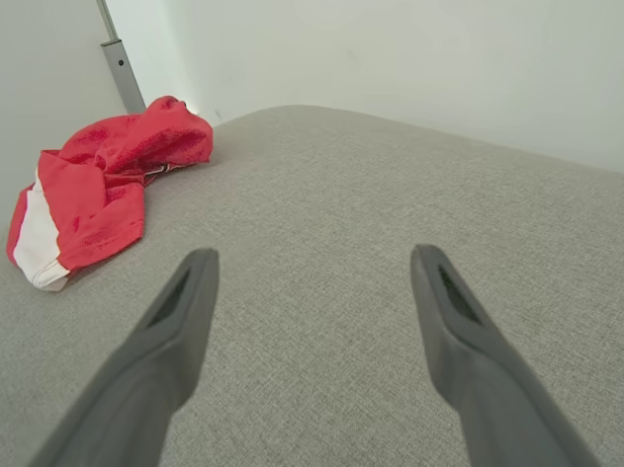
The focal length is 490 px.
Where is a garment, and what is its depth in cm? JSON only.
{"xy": [100, 186], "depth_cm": 41.5}
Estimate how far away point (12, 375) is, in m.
0.29
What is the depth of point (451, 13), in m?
0.58
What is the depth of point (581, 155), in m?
0.55
